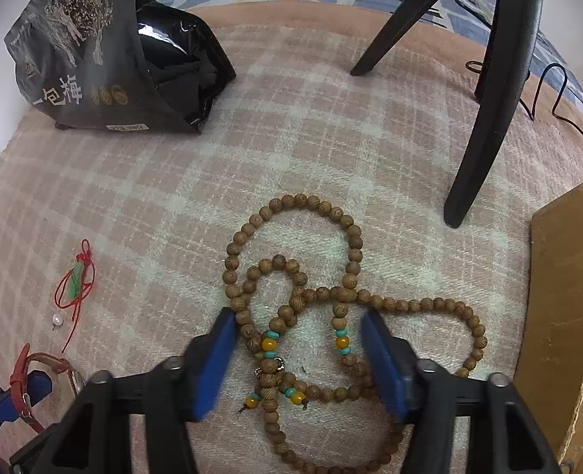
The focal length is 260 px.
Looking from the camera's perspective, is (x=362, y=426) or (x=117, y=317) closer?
(x=362, y=426)

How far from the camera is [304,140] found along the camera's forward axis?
0.484 ft

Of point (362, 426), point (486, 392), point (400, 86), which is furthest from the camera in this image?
point (400, 86)

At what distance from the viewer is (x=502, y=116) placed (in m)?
0.080

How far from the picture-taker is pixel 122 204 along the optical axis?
0.145 metres

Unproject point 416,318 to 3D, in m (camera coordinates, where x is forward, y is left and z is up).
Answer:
(0.112, -0.060, -0.039)

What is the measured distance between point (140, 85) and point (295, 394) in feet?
0.583

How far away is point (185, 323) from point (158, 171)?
0.097 m

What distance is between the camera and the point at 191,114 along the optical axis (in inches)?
5.70

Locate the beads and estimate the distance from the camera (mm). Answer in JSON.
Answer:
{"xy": [295, 289], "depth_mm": 119}

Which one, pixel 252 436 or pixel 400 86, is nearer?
pixel 252 436

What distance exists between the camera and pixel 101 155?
0.533ft

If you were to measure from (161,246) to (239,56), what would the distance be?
0.170 metres

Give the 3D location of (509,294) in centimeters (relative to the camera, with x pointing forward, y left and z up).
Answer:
(10.9, -12.5, -3.2)

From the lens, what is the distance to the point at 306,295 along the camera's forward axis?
0.379 ft

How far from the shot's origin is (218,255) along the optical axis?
129 millimetres

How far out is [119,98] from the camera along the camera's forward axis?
12.3 cm

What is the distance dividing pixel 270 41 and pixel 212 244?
0.190m
